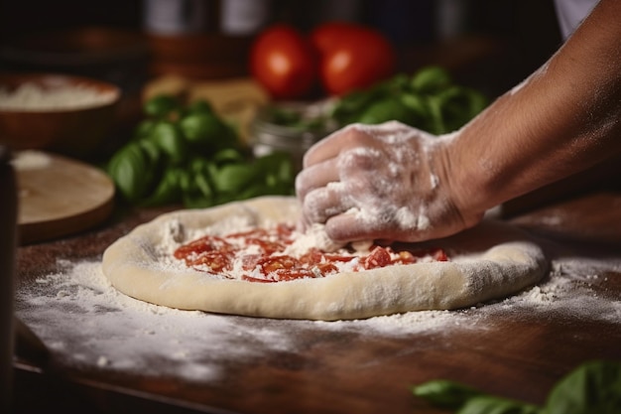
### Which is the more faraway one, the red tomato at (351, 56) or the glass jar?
the red tomato

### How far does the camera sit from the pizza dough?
77.4 centimetres

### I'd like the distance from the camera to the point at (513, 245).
85.8 centimetres

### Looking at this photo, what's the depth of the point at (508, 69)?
172.9 centimetres

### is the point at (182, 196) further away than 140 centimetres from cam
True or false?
false

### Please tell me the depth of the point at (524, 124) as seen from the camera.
81.2 centimetres

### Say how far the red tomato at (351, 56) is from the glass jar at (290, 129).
21.7 centimetres

